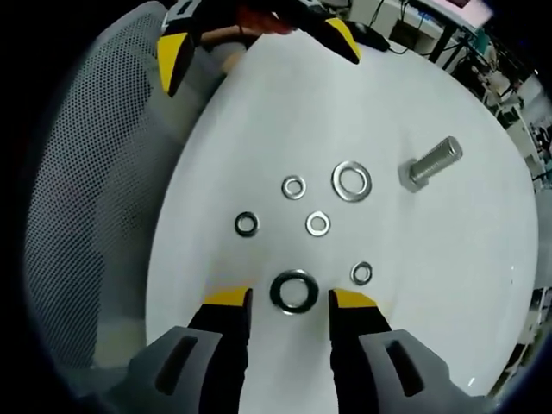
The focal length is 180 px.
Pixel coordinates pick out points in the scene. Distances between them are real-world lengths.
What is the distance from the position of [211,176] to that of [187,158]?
0.120ft

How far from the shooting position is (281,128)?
158 mm

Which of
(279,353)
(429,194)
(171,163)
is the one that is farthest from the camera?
(171,163)

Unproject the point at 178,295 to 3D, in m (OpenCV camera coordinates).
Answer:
(-0.089, 0.073, 0.129)

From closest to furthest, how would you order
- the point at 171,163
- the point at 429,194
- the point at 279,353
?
the point at 279,353
the point at 429,194
the point at 171,163

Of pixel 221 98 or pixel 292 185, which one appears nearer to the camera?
pixel 292 185

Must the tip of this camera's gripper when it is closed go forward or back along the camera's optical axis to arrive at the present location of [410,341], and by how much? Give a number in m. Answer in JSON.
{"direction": "back", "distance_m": 0.085}

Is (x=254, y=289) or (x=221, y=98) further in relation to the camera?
(x=221, y=98)

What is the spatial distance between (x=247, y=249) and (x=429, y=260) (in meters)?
0.17

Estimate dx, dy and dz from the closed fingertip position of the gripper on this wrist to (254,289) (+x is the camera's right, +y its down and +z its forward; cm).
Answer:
(-2.4, -0.2, 0.5)

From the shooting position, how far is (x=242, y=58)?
0.623ft

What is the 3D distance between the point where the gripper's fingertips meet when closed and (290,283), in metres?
0.009

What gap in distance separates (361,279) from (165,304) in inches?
6.83

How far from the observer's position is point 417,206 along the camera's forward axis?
0.14m

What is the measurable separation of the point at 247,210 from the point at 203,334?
98mm

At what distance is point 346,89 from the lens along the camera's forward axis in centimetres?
17.1

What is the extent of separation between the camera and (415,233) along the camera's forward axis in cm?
13.5

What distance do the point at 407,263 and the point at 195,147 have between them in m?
0.23

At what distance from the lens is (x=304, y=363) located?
115 mm

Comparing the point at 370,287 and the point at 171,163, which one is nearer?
the point at 370,287

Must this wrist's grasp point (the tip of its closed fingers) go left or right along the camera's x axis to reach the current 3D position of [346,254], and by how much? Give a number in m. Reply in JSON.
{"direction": "right", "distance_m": 0.046}

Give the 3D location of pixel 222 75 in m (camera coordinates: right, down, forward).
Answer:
(-0.076, -0.176, 0.180)

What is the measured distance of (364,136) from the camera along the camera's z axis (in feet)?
0.51

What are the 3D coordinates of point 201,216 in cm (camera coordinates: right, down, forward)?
(-6.7, 0.4, 14.3)

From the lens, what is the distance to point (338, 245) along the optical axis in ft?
0.45

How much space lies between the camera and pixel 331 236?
0.14 metres

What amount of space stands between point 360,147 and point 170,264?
0.662 ft
